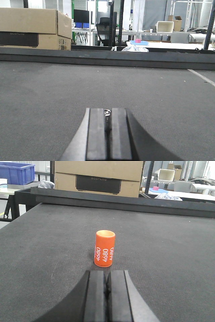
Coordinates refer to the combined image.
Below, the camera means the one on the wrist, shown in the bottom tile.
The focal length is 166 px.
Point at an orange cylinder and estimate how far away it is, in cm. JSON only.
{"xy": [104, 248], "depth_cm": 37.6}
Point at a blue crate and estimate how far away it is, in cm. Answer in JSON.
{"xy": [16, 172], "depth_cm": 131.4}
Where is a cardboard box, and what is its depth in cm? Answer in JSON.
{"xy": [99, 176], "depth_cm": 86.9}
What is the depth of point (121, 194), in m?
0.909
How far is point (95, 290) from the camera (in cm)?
8.5
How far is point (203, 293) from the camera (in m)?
0.344
